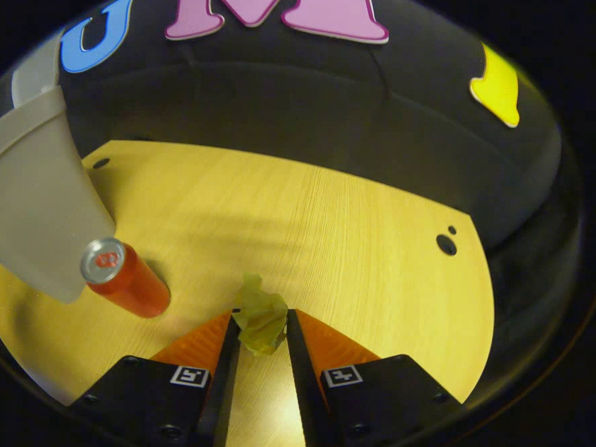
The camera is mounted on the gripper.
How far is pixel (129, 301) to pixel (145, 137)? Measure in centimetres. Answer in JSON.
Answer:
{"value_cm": 52.3}
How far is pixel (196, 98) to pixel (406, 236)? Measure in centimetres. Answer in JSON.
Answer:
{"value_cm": 49.8}
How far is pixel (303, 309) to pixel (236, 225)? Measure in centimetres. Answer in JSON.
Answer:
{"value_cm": 16.5}
